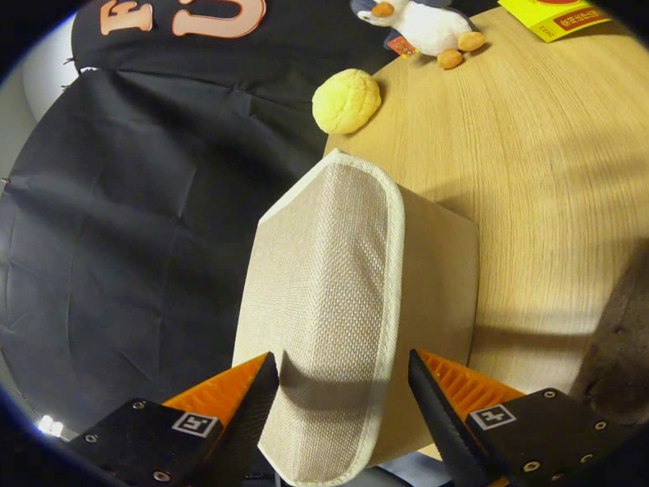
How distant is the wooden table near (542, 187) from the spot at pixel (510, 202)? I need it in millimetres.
Roughly 40 mm.
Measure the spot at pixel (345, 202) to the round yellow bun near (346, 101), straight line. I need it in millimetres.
Roughly 415 mm.
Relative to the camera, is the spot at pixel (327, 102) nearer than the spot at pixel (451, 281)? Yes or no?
No
